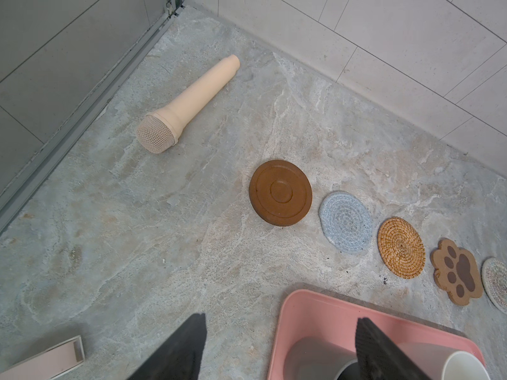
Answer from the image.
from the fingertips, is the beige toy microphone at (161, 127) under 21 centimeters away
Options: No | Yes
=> No
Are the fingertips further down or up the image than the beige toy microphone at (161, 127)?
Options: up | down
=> down
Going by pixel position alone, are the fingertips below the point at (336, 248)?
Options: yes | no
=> yes
